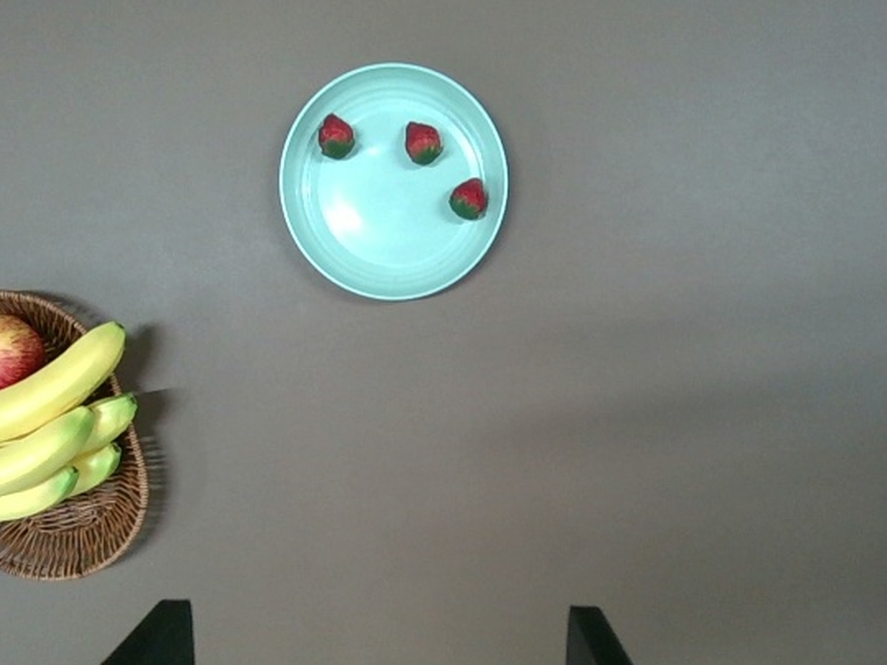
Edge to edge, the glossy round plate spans 20cm.
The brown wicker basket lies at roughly 63cm from the camera.
